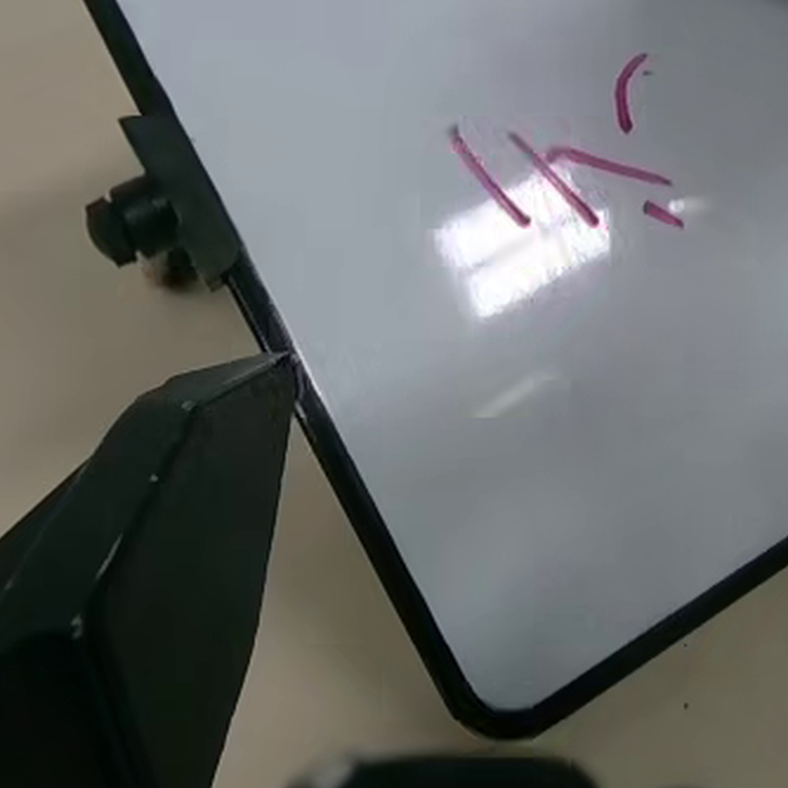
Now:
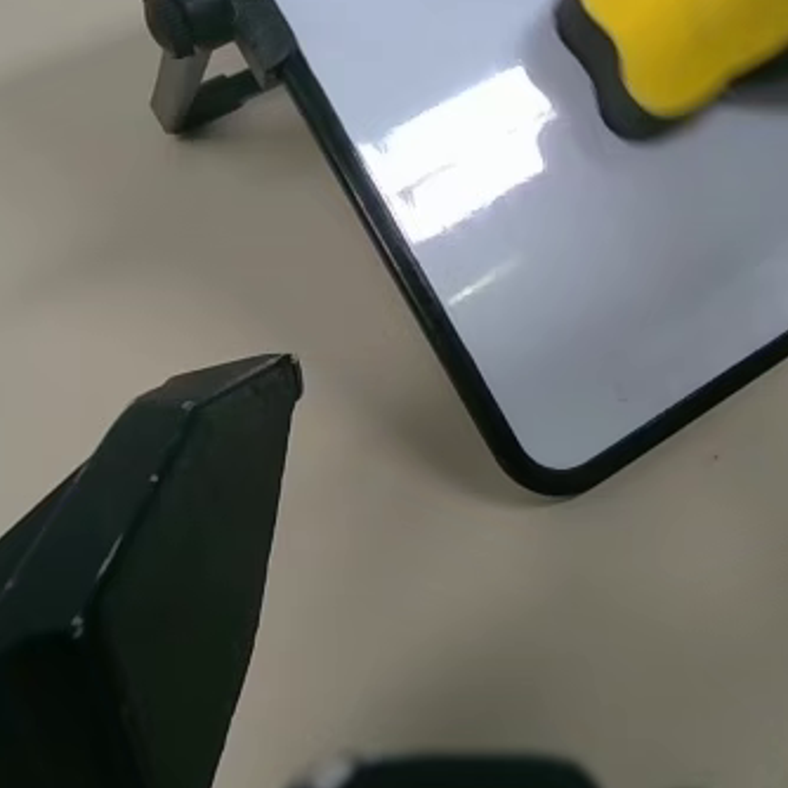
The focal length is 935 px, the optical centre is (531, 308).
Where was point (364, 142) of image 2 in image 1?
[314, 335]
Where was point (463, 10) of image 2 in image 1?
[418, 198]
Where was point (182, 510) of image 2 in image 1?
on the gripper
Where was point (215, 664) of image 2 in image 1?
on the gripper
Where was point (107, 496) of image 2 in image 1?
on the gripper
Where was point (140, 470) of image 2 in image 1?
on the gripper
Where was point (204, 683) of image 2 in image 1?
on the gripper
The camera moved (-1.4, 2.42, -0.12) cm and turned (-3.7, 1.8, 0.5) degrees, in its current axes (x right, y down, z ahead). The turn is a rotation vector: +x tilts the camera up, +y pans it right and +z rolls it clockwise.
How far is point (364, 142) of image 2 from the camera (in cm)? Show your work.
Match in image 1: (314, 335)
Lens distortion: small
Without the rotation = (314, 335) rotated by (3.7, -1.8, -0.5) degrees = (283, 277)
Shift in y = 277 - 142 = 135 px
Pixels from centre = 277 - 308 = -31 px
Depth = (focal length * move down - pixels from centre * move ahead) / shift = (935 * 2.42 - (-31) * (-0.12)) / 135 = (2262.7 - 3.72) / 135 = 2258.98 / 135 = 16.7 cm
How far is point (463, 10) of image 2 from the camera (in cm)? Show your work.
Match in image 1: (418, 198)
Lens distortion: small
Without the rotation = (418, 198) rotated by (3.7, -1.8, -0.5) degrees = (386, 137)
Shift in y = 137 - 10 = 127 px
Pixels from centre = 137 - 308 = -171 px
Depth = (focal length * move down - pixels from centre * move ahead) / shift = (935 * 2.42 - (-171) * (-0.12)) / 127 = (2262.7 - 20.52) / 127 = 2242.18 / 127 = 17.7 cm
